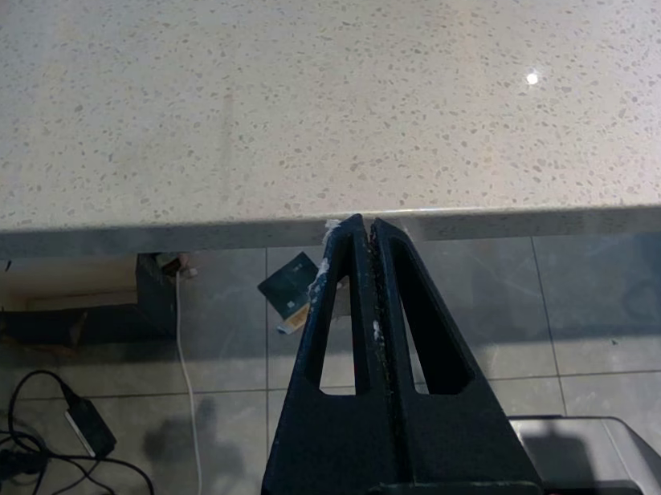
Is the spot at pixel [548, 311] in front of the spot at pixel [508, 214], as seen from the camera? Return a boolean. False
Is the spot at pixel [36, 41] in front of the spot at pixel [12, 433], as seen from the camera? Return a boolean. True
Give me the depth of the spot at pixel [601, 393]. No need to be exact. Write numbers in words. One hundred seven centimetres
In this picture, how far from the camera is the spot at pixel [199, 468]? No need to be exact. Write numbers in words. One hundred four centimetres
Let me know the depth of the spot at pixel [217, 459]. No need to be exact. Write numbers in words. One hundred four centimetres
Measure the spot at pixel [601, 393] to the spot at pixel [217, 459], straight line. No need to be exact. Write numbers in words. Eighty centimetres
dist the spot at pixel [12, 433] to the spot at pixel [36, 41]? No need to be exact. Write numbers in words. One hundred five centimetres
